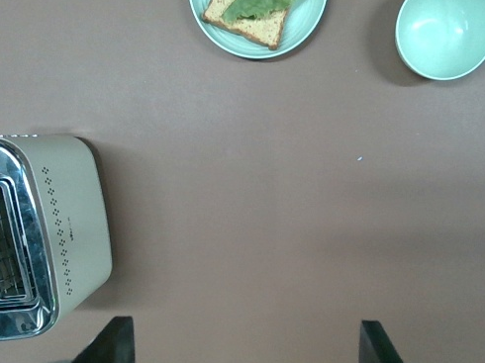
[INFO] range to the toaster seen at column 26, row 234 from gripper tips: 39.8 cm.
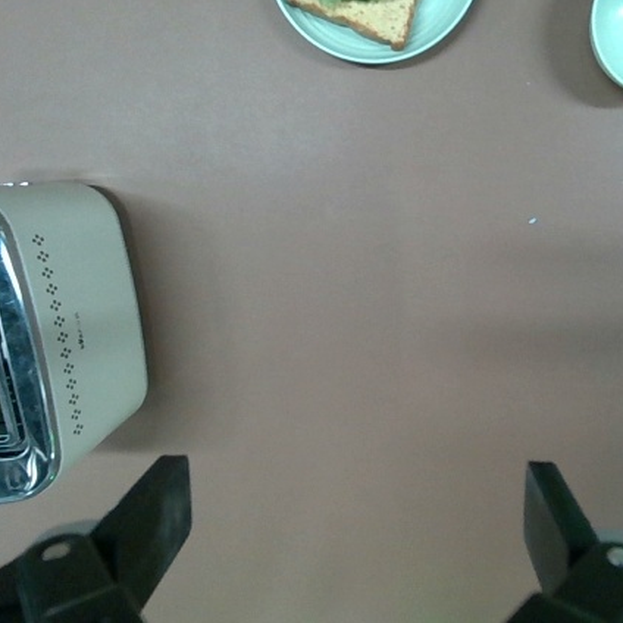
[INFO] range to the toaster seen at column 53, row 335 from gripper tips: 38.2 cm.
